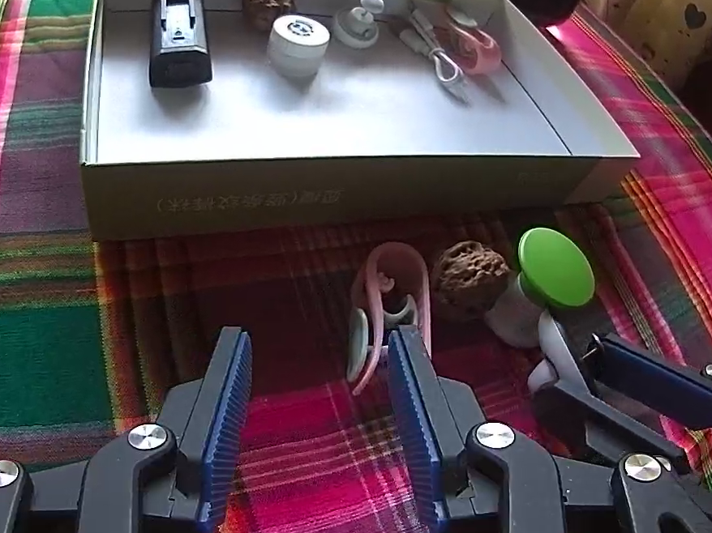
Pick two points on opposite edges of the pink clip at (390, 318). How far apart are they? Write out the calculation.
Actual span ≈ 2.4 cm
Edge pixels: (350, 318), (430, 318)
Apparent span = 430 - 350 = 80 px
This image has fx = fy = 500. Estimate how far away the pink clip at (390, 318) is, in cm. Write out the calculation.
Depth = focal length * actual span / apparent span = 500 * 2.4 / 80 = 15.0 cm
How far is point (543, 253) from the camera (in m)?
0.158
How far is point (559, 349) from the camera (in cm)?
14.1
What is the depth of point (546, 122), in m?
0.264
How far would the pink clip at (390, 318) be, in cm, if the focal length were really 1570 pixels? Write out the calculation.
Depth = focal length * actual span / apparent span = 1570 * 2.4 / 80 = 47.1 cm
